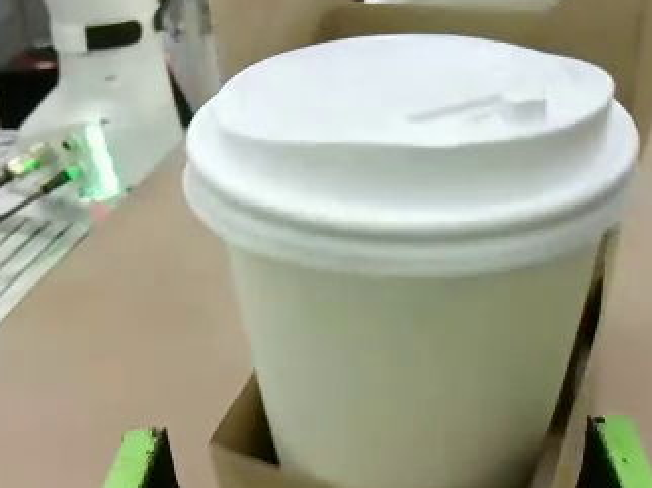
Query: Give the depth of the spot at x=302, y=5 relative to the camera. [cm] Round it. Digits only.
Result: 19
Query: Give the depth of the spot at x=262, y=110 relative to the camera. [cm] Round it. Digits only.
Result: 13
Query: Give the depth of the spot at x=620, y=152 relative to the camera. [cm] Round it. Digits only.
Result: 12
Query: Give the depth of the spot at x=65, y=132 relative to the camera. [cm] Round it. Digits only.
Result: 73
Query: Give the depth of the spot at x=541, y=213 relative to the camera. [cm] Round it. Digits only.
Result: 11
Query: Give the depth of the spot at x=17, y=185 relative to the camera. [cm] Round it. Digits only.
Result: 76
